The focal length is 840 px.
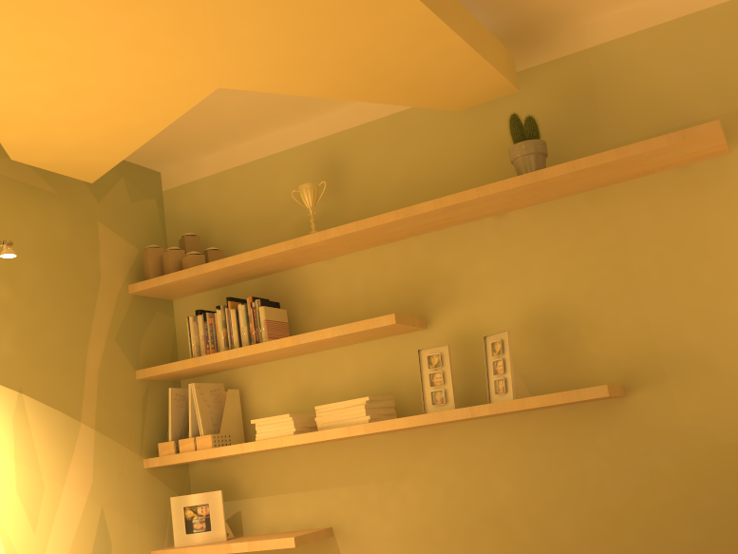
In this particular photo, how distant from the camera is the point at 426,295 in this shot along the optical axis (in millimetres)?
3532

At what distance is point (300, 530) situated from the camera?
3.64m

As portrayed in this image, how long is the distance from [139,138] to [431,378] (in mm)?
1458

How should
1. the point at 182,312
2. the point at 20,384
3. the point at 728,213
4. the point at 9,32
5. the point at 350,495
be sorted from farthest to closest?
the point at 182,312 → the point at 350,495 → the point at 20,384 → the point at 728,213 → the point at 9,32

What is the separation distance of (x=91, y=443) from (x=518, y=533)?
1785 mm

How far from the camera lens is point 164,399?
13.0 feet

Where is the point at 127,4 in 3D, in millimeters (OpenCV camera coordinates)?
(-665, -751, 2366)

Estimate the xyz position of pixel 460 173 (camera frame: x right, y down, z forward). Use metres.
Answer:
(0.38, -0.43, 3.53)

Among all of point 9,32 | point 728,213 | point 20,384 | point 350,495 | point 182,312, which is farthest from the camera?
point 182,312

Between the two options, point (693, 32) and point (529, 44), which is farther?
point (529, 44)

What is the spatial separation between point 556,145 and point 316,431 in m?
1.48

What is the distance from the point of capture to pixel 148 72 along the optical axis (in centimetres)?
276

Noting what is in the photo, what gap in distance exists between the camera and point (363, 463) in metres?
3.57

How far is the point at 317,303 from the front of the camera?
149 inches

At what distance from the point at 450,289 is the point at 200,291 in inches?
50.6

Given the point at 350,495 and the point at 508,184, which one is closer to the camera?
the point at 508,184

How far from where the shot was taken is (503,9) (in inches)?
125

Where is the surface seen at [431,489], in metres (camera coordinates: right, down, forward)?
(0.26, 0.87, 3.41)

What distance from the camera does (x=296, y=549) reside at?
3671mm

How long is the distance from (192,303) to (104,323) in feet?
1.61

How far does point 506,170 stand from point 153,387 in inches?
74.3

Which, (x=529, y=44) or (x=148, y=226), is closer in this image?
(x=529, y=44)

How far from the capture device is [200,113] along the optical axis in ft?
12.1
